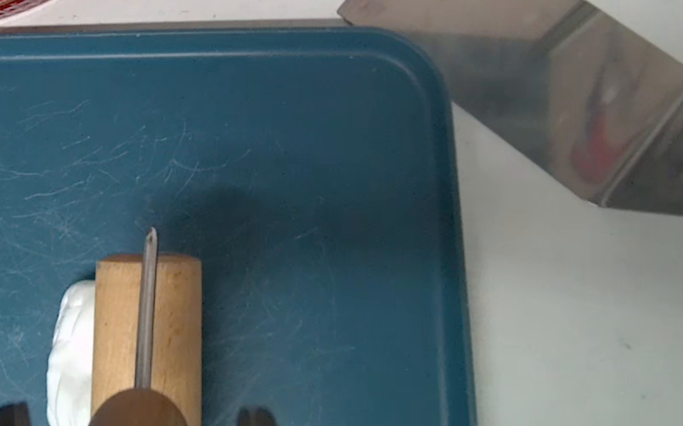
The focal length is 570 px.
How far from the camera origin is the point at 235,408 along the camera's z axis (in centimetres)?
25.0

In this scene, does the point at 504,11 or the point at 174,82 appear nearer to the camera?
the point at 174,82

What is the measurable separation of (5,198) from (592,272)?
0.26m

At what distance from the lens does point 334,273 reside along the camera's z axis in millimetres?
261

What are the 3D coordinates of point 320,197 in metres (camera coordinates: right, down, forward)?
(-0.011, -0.007, 0.263)

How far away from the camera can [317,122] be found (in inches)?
10.49

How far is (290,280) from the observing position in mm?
258

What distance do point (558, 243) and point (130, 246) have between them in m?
0.18

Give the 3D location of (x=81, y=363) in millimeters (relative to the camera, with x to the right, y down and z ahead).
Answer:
(-102, 56, 217)

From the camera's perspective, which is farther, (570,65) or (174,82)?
(570,65)

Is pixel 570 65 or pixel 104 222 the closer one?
pixel 104 222

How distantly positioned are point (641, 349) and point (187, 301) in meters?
0.18

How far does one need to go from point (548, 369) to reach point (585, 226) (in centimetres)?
5.6

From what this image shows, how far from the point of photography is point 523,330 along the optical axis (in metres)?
0.27

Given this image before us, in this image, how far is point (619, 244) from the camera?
0.28 m

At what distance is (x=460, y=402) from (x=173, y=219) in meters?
0.13

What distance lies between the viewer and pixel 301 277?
0.849ft

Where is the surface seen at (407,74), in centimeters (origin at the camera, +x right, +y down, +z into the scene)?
(2.8, -6.0, 27.3)

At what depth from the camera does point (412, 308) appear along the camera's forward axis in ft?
0.86

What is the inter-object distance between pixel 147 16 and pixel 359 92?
0.11 m

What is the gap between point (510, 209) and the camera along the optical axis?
0.27m
